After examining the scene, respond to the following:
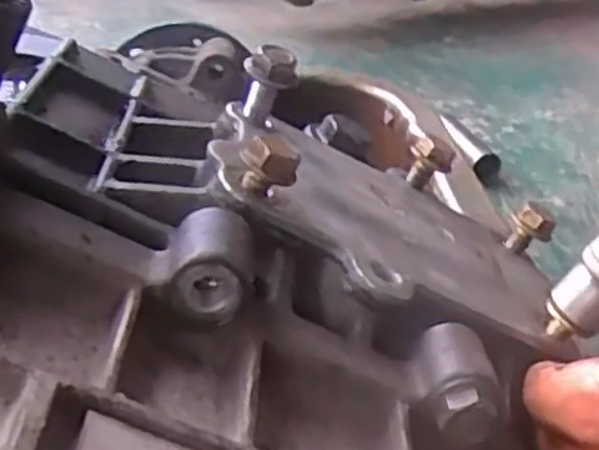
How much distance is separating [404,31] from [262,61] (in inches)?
31.65

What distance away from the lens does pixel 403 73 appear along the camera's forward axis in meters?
0.915

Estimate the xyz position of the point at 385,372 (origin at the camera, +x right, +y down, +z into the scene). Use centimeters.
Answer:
(2.2, 3.7, 22.0)

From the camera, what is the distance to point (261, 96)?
0.277 meters

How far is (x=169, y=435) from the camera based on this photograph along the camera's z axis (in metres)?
0.171

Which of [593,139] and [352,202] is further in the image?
[593,139]

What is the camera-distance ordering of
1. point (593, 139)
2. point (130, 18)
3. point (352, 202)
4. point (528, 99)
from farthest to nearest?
point (130, 18)
point (528, 99)
point (593, 139)
point (352, 202)

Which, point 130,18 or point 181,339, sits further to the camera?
point 130,18

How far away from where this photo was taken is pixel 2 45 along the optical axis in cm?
23.6

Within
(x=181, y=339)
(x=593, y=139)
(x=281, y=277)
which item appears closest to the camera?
(x=181, y=339)

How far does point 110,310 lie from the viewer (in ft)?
0.647

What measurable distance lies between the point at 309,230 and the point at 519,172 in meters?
0.524

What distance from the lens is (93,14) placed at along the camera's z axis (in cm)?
95.9

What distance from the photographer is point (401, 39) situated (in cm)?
101.8

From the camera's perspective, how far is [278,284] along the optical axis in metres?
0.226

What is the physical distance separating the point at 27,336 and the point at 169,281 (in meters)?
0.033

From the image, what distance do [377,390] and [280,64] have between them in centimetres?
10.9

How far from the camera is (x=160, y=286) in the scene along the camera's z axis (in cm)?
19.9

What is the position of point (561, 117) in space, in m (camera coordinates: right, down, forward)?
(0.251, -0.103, 0.827)

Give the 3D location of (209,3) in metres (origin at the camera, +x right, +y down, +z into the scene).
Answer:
(-0.105, -0.259, 1.026)

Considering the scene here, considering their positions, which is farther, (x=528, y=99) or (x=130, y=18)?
(x=130, y=18)

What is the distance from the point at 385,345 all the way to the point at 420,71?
2.387 feet

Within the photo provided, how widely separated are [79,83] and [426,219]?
123 millimetres
